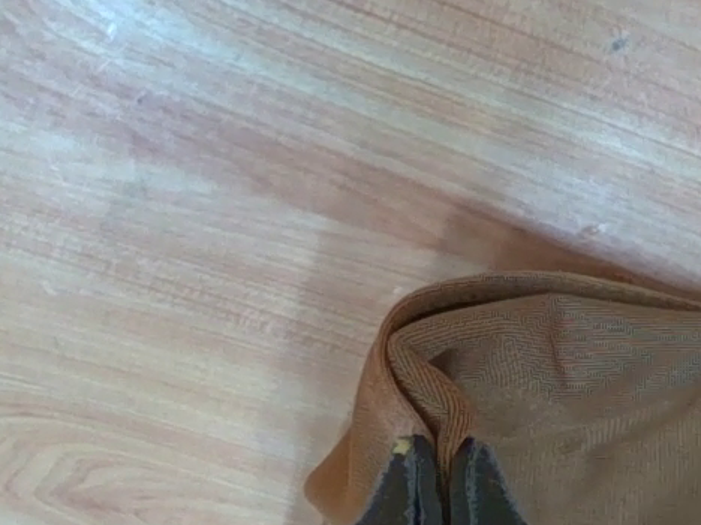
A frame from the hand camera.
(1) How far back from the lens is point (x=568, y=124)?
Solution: about 0.196 m
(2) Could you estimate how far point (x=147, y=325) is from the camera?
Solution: about 0.216 m
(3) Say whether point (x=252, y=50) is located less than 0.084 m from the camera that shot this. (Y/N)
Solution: N
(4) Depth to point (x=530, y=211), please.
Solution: about 0.203 m
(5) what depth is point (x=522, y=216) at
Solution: about 0.203 m
